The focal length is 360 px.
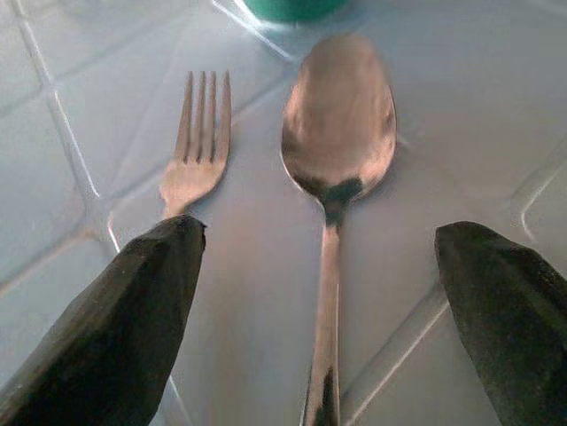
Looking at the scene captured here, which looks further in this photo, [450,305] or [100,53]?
[100,53]

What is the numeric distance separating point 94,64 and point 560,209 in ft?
0.736

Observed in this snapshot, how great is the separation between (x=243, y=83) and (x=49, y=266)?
0.107m

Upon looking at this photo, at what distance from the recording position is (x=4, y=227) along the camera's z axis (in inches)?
5.46

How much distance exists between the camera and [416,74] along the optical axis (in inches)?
5.76

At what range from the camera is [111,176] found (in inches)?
5.69

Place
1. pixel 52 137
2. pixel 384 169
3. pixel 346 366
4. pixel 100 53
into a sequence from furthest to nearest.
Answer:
pixel 100 53
pixel 52 137
pixel 384 169
pixel 346 366

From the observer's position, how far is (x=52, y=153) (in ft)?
0.524

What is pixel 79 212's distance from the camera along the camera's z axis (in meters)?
0.136

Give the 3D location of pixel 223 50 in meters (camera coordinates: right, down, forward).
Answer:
(-0.030, -0.080, 0.183)

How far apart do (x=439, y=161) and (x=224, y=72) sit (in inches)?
4.22

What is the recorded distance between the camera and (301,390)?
0.089 meters

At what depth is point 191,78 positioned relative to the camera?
17.3 centimetres

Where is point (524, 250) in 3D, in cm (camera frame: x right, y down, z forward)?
(5.1, 0.9, 7.5)

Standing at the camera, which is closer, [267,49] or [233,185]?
[233,185]

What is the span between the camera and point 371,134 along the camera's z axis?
0.113 m

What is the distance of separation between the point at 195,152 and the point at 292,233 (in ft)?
0.184
